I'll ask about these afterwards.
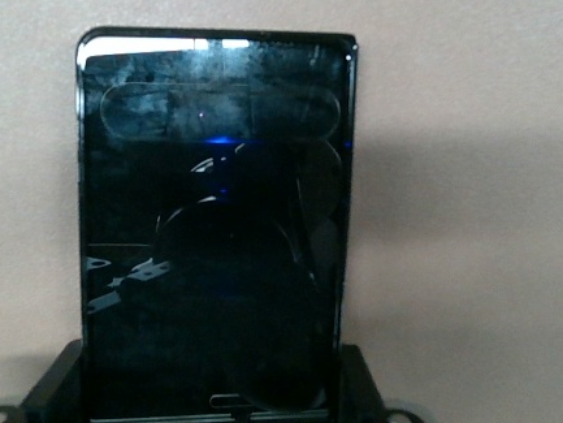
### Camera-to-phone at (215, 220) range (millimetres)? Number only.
134

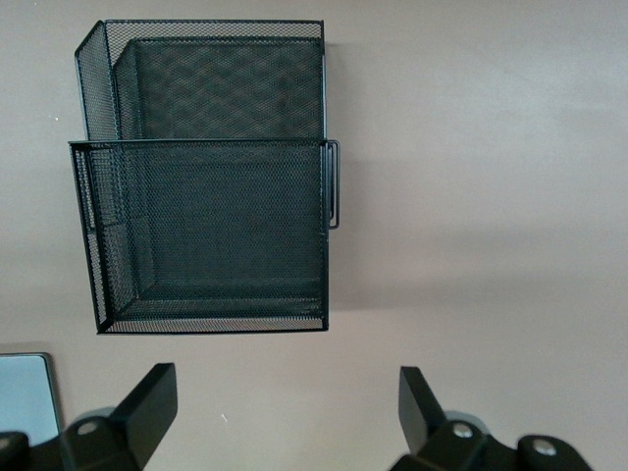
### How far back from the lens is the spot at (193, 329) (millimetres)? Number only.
404

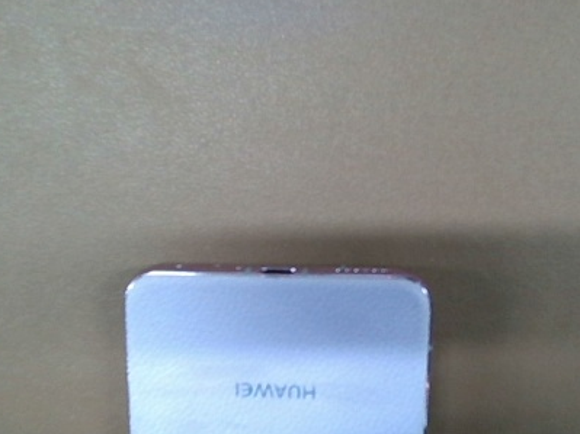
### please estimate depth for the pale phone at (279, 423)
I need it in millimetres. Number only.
126

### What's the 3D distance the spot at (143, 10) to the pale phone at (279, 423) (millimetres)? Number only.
106

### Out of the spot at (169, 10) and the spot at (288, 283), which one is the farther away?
spot at (169, 10)

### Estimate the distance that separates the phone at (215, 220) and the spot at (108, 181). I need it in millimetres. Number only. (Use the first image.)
30

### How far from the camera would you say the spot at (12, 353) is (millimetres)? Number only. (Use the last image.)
153

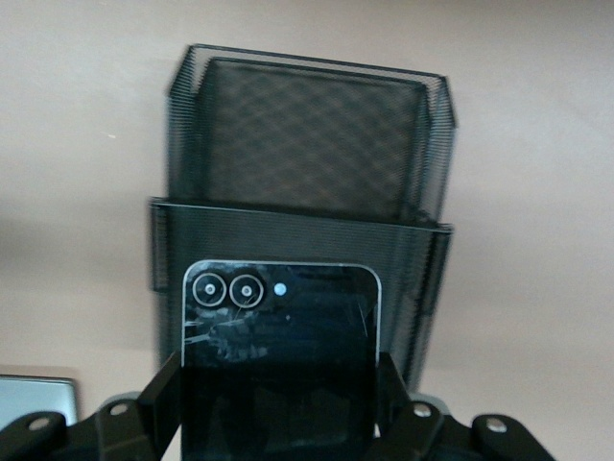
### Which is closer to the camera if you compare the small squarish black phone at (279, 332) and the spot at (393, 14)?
small squarish black phone at (279, 332)

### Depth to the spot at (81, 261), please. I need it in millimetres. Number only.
468

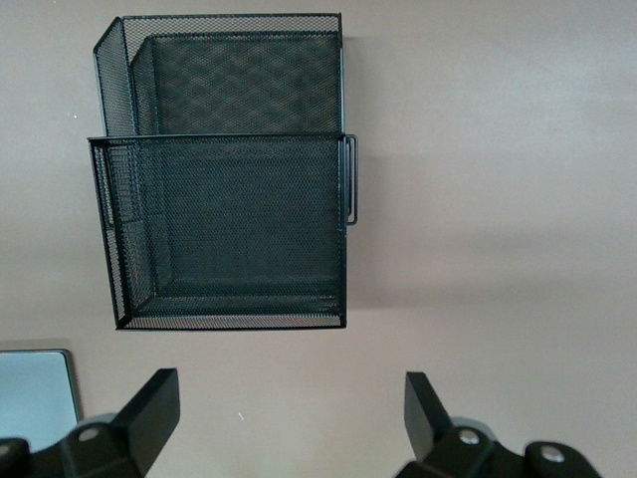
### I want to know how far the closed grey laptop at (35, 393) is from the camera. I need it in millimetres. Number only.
590

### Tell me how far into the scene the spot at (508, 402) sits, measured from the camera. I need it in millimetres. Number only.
597

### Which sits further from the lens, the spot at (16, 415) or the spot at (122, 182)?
spot at (16, 415)

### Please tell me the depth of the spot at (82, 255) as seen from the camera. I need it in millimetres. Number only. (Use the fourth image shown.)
466

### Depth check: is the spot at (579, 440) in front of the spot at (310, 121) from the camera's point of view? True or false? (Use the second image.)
false

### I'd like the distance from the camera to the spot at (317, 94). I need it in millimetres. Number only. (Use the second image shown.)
500

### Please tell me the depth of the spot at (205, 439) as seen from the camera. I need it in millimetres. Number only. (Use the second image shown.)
605

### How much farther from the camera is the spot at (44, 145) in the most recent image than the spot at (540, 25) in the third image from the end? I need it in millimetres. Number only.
373

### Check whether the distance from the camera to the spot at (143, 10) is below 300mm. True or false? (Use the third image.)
true

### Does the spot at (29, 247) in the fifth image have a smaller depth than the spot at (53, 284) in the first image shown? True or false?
false

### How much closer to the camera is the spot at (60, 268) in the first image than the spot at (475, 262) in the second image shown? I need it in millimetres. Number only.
413

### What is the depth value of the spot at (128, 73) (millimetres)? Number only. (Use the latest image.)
431

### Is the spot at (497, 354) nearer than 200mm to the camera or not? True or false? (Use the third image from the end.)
true

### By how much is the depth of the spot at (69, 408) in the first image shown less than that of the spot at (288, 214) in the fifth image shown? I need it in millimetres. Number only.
396

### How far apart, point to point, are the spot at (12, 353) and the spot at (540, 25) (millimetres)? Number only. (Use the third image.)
163

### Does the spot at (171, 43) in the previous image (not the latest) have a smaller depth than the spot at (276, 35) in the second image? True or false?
true

